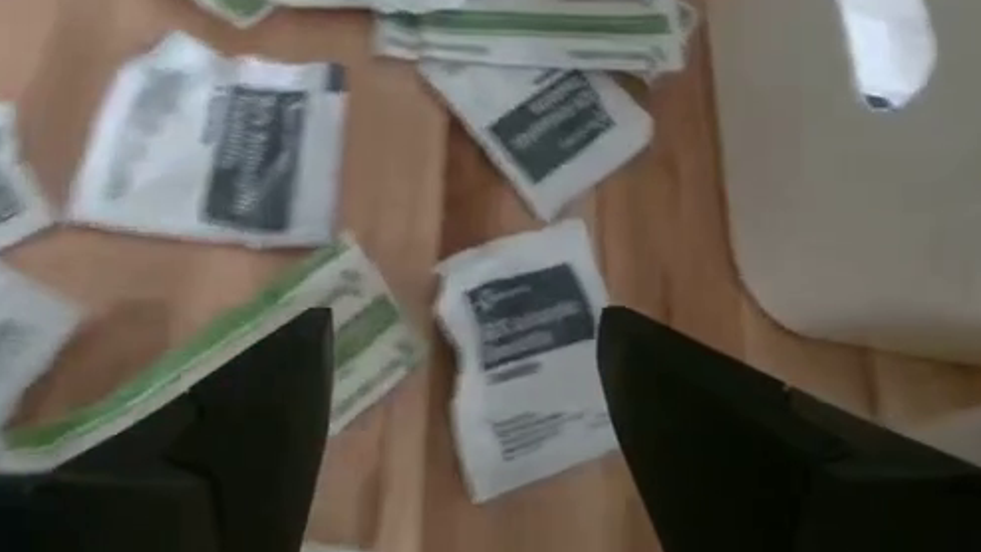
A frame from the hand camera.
Horizontally in the frame, is the hand to the right or left of the white sachet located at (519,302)? -> Left
From the camera's view, compared with the green strip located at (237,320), is the white sachet right or left? -> Right
Would the fingertips stop short of being level with the green strip if the gripper moved 5 centimeters the way it points? -> No
